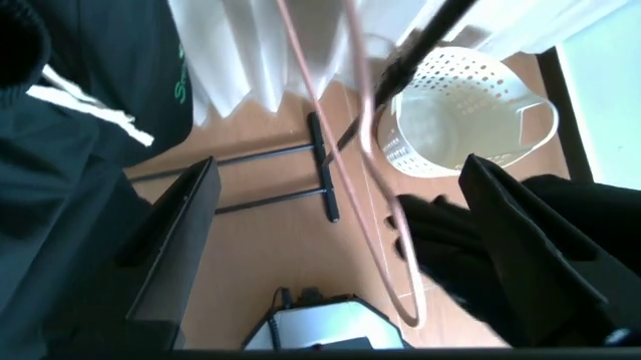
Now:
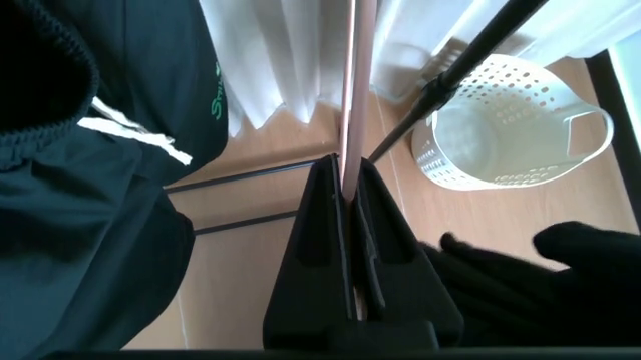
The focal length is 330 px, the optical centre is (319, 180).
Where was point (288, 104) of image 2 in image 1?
[255, 92]
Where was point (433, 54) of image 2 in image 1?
[397, 44]
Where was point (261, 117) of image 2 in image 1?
[228, 105]
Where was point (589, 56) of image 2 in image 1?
[539, 52]
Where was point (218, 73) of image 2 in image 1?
[181, 56]
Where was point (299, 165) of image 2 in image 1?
[267, 154]
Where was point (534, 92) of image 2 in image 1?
[490, 84]
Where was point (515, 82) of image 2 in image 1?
[473, 74]
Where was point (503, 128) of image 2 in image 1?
[463, 119]
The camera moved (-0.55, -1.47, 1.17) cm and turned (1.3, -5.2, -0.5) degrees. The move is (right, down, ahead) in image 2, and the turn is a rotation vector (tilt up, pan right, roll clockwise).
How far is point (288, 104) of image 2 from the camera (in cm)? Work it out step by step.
Match in image 1: (255, 92)
Lens distortion: small
Without the rotation = (255, 92) rotated by (-1.3, 5.2, 0.5) degrees = (287, 101)
Disparity in y = 101 - 104 = -3 px, too small to triangulate
Depth: about 113.9 cm
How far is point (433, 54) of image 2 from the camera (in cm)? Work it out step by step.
Match in image 1: (397, 44)
Lens distortion: small
Without the rotation = (397, 44) rotated by (-1.3, 5.2, 0.5) degrees = (430, 50)
Disparity in y = 50 - 54 = -4 px, too small to triangulate
Depth: about 90.6 cm
